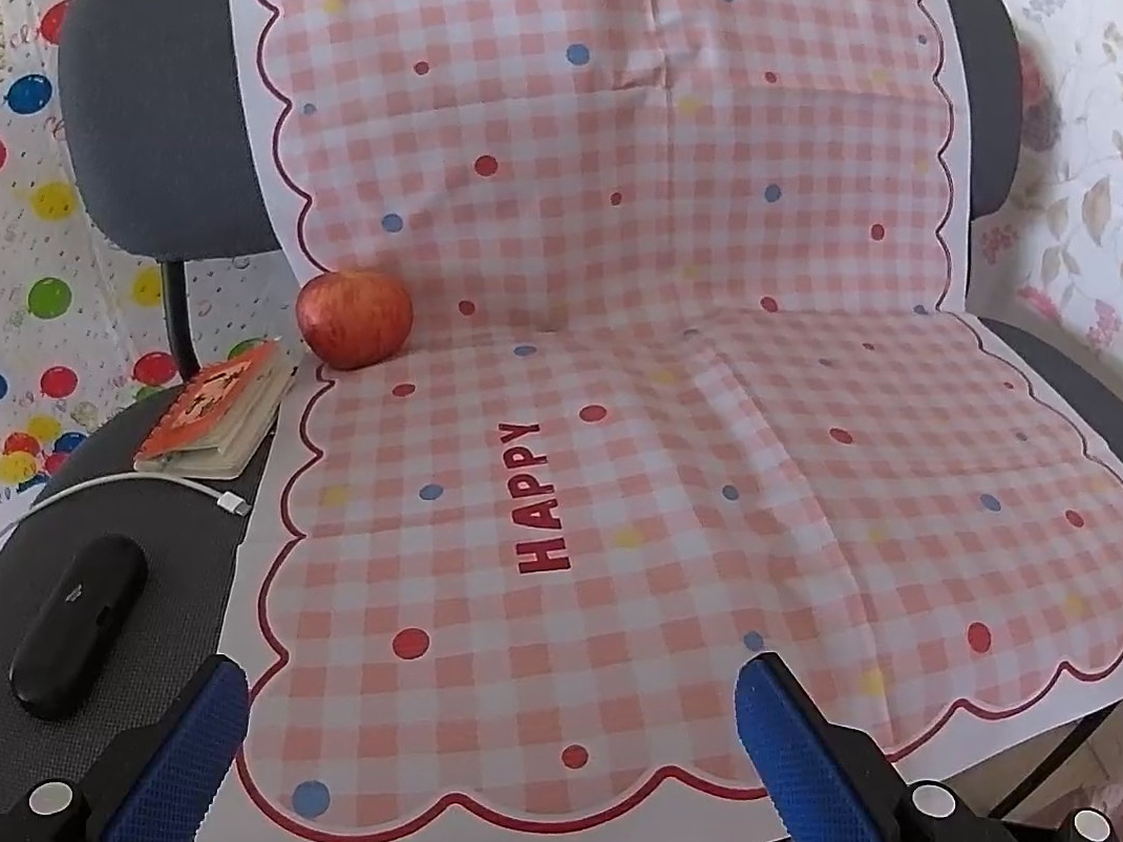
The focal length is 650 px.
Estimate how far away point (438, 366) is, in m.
0.427
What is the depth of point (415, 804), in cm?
21.1
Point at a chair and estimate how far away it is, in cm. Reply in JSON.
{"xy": [147, 88], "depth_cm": 34.4}
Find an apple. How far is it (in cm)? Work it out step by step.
Pixel: (354, 319)
Opposite edges: (299, 329), (412, 306)
Span in the image = √((412 − 299)² + (329 − 306)²) = 115 px
Real span ≈ 7.9 cm
Distance from the camera = focal length × real span / span in the image = 650 × 7.9 / 115 = 44.7 cm
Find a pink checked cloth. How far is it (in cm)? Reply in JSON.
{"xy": [640, 403], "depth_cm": 36.2}
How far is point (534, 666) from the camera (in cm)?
24.6
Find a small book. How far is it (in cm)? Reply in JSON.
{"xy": [217, 410], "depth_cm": 36.3}
